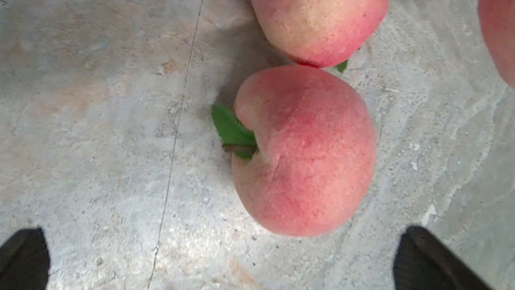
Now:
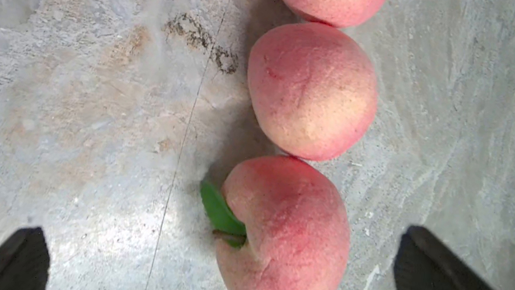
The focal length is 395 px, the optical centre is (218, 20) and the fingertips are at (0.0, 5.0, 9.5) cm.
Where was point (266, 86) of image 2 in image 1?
out of view
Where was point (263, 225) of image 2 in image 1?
[268, 121]
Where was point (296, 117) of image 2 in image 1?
[296, 8]
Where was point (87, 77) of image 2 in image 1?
out of view
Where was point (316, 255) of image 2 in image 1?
[329, 147]
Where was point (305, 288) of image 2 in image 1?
[322, 185]
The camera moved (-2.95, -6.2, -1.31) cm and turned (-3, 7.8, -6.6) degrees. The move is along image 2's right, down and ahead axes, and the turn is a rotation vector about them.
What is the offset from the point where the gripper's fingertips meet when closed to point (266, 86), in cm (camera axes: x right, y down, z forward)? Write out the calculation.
In image 1: out of view, so can't triangulate
Depth ≈ 22.5 cm
Right of the camera ≈ 2.8 cm
Down from the camera ≈ 3.5 cm
Offset = (right, down, depth) - fingertips = (2.8, 3.5, 22.5) - (0.0, 5.0, 9.5) = (2.8, -1.5, 13.0) cm
Is that point where the fingertips would close? no
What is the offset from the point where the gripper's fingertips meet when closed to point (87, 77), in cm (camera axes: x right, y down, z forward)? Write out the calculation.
In image 1: out of view, so can't triangulate
Depth ≈ 21.8 cm
Right of the camera = (x - centre x) × depth / focal length = (87 - 218) × 21.8 / 395 = -7.2 cm
Down from the camera = (y - centre y) × depth / focal length = (77 - 20) × 21.8 / 395 = 3.1 cm
Offset = (right, down, depth) - fingertips = (-7.2, 3.1, 21.8) - (0.0, 5.0, 9.5) = (-7.2, -1.9, 12.3) cm
Is that point where the fingertips would close? no
